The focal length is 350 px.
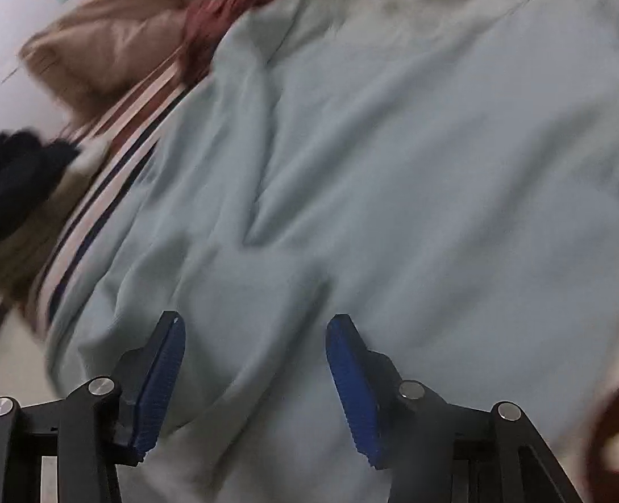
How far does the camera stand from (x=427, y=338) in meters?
0.11

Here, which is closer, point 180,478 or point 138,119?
point 180,478

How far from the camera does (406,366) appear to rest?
0.11m

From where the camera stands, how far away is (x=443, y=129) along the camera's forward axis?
157mm

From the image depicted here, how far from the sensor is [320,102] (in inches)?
8.78

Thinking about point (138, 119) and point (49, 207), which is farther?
point (138, 119)

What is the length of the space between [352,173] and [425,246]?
59 mm

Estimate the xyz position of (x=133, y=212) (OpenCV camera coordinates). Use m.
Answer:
(-0.136, -0.029, 0.246)

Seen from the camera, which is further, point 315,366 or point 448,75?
point 448,75

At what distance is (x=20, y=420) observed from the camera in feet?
0.17

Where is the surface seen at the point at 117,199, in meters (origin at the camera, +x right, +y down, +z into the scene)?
(-0.195, -0.052, 0.317)

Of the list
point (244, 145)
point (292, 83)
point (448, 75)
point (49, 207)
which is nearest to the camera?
point (448, 75)

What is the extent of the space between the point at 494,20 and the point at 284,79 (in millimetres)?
184

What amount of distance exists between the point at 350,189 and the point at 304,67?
16.7 centimetres

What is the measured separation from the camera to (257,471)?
0.11 meters

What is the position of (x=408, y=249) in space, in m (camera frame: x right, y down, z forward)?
(0.039, 0.000, 0.134)

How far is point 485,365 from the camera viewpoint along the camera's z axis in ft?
0.32

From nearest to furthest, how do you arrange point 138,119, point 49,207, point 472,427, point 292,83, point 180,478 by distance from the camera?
point 472,427
point 180,478
point 292,83
point 49,207
point 138,119

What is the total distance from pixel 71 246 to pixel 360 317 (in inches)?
12.78

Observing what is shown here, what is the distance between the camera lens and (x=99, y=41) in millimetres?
560

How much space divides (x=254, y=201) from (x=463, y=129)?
11.6 centimetres

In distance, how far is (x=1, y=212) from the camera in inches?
11.08

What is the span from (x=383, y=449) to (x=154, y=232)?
200 millimetres
